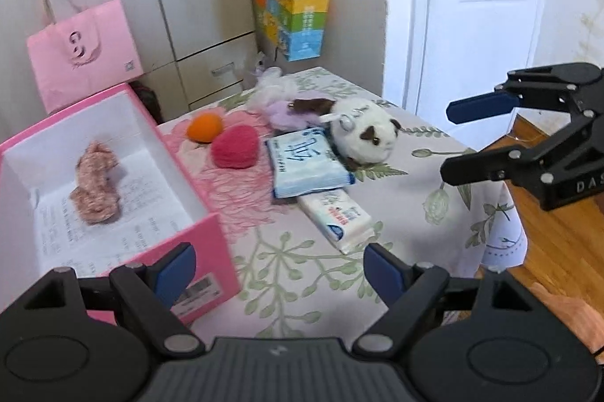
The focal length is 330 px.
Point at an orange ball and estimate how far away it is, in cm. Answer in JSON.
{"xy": [204, 127], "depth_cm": 43.6}
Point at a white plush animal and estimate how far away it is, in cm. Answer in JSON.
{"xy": [363, 130], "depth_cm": 35.8}
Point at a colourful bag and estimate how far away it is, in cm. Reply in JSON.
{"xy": [295, 22], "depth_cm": 80.7}
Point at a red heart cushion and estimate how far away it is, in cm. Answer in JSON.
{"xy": [235, 147], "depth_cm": 39.2}
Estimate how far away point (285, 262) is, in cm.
30.2
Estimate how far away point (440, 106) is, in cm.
95.0
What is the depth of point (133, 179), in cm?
40.6
